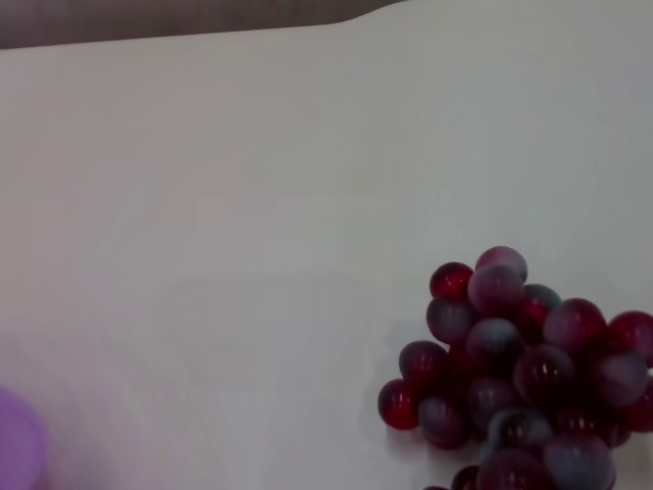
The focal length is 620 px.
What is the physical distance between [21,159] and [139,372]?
215mm

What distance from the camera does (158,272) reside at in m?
0.33

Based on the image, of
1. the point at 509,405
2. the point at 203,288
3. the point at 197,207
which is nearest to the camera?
the point at 509,405

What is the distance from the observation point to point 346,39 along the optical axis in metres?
0.47

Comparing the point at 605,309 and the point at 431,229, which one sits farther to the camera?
the point at 431,229

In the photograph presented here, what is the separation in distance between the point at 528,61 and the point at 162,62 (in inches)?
10.57

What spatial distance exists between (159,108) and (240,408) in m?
0.26

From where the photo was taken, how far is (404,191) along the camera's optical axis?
0.34 metres

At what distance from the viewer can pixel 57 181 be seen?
15.70 inches

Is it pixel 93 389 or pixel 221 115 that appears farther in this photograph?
pixel 221 115

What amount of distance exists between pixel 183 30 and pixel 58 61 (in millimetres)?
102

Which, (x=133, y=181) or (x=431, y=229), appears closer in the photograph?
(x=431, y=229)

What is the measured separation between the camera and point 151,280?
32.6 cm

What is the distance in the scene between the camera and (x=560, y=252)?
294mm

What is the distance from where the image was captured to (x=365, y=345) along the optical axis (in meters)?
0.28

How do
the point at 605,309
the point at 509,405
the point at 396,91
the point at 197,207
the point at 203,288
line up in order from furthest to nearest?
the point at 396,91 > the point at 197,207 > the point at 203,288 > the point at 605,309 > the point at 509,405

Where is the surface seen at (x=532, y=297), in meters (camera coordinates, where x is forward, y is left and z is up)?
(0.217, -0.069, -0.018)

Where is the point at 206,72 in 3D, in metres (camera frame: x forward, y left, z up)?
(0.461, 0.094, 0.129)

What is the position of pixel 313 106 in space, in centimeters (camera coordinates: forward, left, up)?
(41.3, 1.3, 9.3)

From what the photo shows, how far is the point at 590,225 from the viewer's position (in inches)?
11.93

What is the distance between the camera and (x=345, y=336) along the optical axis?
0.28 meters

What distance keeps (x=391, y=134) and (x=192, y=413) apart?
0.20m

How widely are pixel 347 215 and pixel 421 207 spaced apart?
0.132 feet
